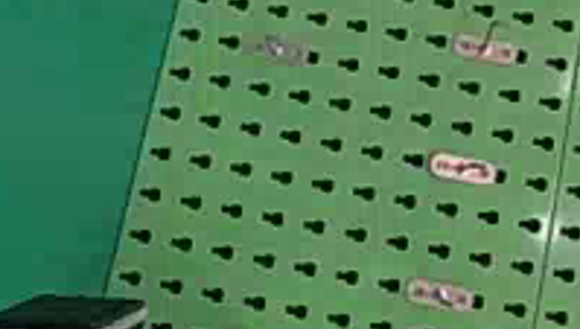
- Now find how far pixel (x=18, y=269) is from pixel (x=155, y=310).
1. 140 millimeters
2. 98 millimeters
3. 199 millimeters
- 3.
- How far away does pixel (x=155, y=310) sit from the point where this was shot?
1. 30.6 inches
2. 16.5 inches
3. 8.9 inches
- 1.
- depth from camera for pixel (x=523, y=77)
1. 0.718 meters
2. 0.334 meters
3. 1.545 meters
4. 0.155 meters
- 1.
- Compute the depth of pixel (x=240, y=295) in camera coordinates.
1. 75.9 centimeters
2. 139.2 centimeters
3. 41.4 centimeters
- 1.
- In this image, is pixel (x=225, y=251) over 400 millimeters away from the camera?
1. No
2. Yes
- 2.
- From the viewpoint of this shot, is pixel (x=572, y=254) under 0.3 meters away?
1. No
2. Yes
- 1.
